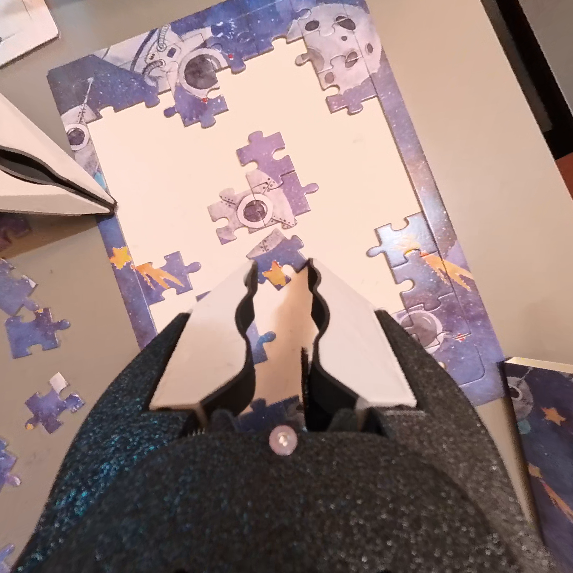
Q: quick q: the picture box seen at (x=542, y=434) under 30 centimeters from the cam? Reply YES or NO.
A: YES
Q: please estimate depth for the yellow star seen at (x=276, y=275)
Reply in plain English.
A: 15.8 centimeters from the camera.
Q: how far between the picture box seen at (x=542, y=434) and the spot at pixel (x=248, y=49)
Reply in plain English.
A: I get 29.7 centimeters.
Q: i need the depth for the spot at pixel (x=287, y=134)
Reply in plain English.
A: 16.1 centimeters, roughly.
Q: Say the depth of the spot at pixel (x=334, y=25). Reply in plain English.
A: The spot at pixel (x=334, y=25) sits about 16.1 centimeters away.
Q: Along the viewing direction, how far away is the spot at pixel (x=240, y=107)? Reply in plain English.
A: Approximately 16.3 centimeters.
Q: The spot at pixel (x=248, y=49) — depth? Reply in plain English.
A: Approximately 16.2 centimeters.
